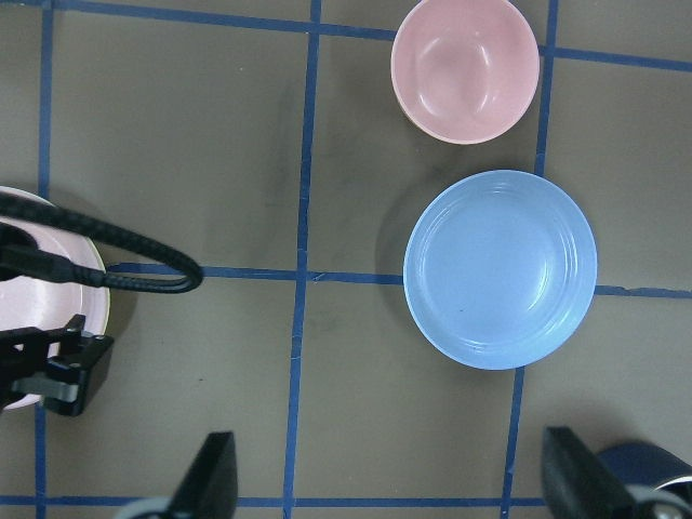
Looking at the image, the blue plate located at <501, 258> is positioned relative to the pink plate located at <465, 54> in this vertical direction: down.
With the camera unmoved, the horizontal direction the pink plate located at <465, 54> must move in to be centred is left.
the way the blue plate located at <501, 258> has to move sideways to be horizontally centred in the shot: left.
